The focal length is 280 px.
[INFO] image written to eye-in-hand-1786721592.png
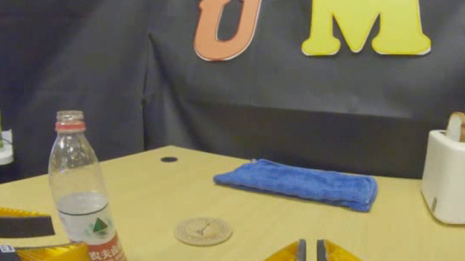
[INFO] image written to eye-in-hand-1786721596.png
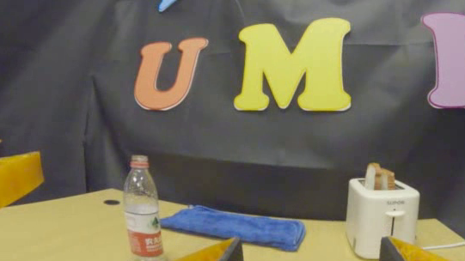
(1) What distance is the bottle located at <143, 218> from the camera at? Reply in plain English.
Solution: Roughly 394 mm from the viewpoint.
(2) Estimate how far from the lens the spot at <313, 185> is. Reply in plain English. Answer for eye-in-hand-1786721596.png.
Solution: Around 686 mm.
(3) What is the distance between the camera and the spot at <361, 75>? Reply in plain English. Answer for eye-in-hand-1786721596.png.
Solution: Approximately 635 mm.
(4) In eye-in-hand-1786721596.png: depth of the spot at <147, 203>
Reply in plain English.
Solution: It's 404 mm away.
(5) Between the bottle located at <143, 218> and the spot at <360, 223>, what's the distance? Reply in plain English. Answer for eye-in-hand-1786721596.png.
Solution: About 387 mm apart.
